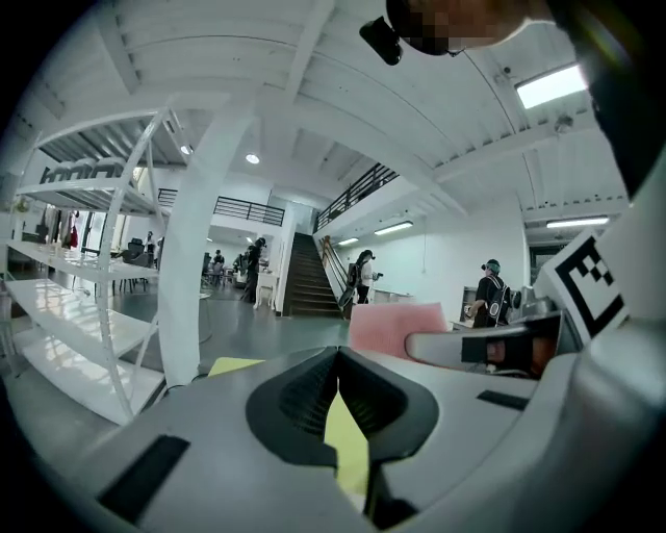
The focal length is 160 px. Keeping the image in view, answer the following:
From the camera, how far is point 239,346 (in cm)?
152.1

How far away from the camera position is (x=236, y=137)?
0.974 meters

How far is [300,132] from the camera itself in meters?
3.627

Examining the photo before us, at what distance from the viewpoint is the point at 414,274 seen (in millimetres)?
3345

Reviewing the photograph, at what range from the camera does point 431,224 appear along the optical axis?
3112 millimetres

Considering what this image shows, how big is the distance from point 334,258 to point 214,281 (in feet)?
12.669

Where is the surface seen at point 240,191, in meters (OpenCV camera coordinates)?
(-3.612, -3.044, 5.137)

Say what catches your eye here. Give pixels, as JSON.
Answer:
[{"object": "pink cloth", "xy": [396, 326]}]

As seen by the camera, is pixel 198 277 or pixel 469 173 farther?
pixel 469 173

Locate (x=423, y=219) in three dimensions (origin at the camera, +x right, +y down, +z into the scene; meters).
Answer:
(2.053, -1.200, 3.316)

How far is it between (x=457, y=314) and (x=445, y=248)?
1316mm

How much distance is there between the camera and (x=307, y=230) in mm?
6044

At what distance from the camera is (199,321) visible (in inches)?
68.25

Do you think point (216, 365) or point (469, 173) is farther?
point (469, 173)

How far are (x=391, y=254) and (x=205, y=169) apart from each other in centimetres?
402.1

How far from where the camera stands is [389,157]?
1.568 m

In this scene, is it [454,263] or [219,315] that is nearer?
[219,315]

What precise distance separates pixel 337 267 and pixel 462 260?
9.636ft
